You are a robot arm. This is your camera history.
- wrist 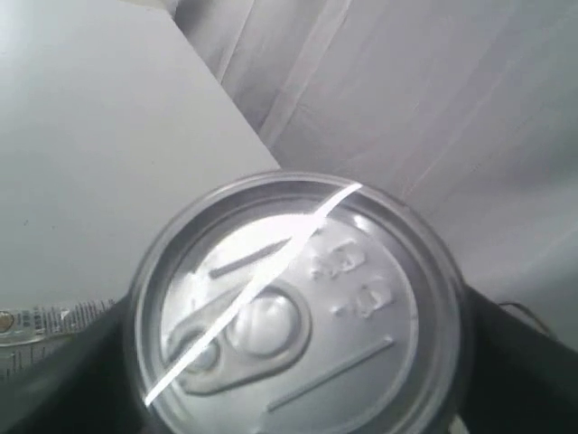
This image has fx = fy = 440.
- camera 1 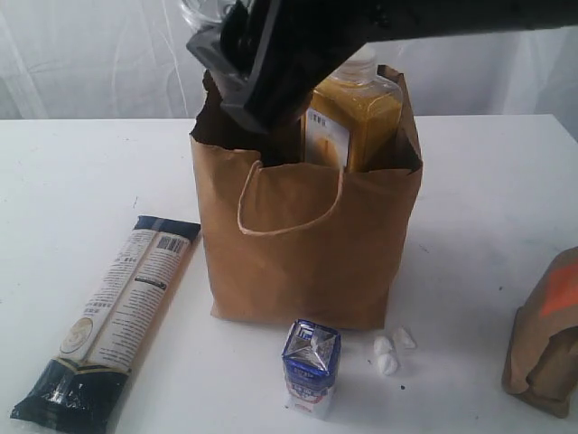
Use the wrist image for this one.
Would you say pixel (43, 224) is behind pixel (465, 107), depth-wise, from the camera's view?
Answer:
no
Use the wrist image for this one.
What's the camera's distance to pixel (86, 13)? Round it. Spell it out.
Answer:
ninety-four centimetres
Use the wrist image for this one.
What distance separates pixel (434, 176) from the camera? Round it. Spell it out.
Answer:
seventy-three centimetres
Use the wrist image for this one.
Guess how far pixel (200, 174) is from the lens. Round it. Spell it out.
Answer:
seventy-four centimetres
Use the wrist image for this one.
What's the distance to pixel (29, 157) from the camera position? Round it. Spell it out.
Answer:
sixty centimetres
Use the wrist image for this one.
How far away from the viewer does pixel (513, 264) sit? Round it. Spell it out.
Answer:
sixty-four centimetres
